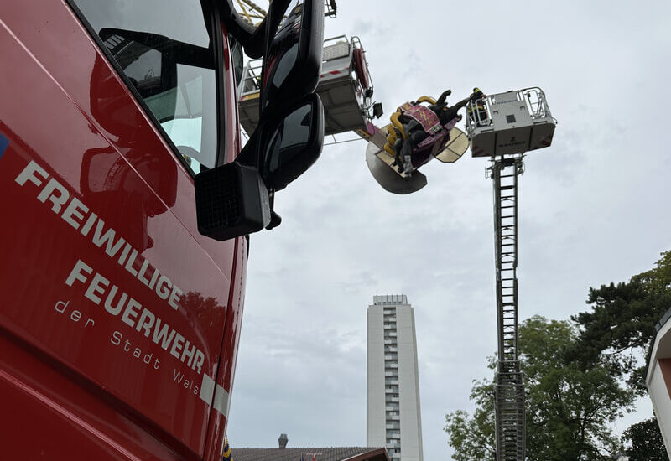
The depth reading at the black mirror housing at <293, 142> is 1.48 m.
